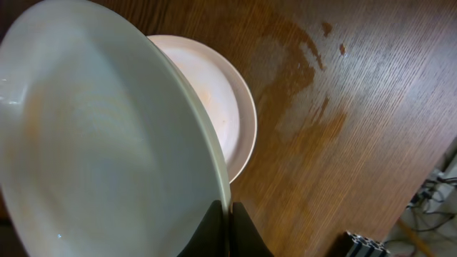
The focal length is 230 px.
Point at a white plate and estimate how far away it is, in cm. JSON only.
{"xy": [215, 78], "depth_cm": 25.6}
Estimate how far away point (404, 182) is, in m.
0.306
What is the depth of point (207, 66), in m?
0.251
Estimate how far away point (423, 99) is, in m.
0.275
